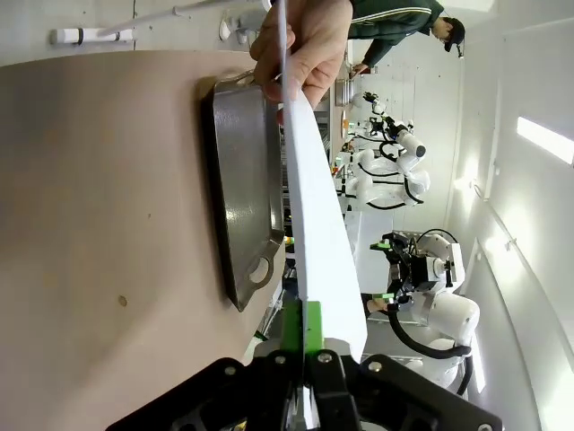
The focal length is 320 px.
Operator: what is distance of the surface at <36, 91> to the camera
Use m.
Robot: Around 0.175 meters.
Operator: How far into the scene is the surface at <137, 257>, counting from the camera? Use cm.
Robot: Around 32.7 centimeters.
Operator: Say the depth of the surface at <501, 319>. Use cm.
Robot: Around 257.5 centimeters.
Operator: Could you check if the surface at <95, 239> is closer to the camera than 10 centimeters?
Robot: No.
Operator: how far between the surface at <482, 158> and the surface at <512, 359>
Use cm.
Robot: Around 234.2 centimeters.
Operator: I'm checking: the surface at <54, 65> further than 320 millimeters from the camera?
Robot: No.
